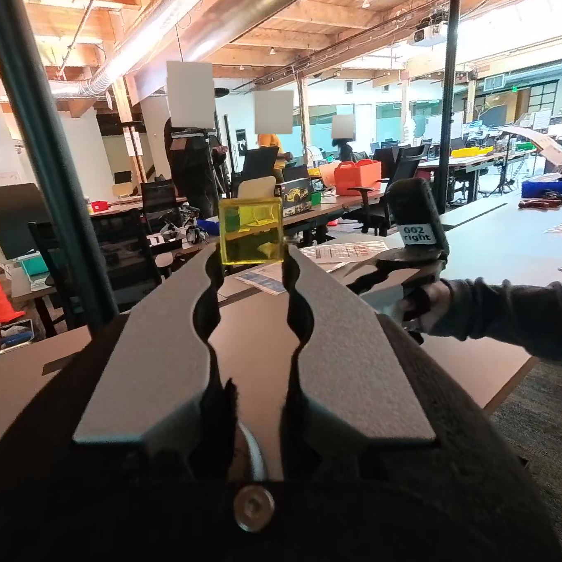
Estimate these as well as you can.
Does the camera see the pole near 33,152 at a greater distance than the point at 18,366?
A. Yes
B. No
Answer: B
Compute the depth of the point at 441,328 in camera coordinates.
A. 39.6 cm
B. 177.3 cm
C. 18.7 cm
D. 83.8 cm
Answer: A
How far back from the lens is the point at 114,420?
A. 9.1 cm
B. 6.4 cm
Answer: B
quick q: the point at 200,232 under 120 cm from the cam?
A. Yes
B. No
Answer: B
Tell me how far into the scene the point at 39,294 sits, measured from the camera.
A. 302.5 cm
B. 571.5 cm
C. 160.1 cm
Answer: C
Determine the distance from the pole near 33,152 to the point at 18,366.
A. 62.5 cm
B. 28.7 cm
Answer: A
